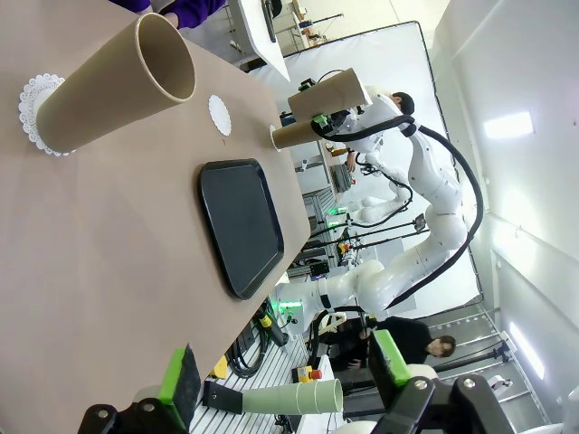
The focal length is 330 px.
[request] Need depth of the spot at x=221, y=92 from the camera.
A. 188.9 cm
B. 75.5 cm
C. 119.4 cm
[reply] B.
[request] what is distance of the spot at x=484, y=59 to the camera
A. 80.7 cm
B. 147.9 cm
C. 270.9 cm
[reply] C.
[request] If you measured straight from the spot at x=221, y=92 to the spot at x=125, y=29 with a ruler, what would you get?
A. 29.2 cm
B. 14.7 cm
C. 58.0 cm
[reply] C.
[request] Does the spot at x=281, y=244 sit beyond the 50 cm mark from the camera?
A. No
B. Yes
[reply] B.
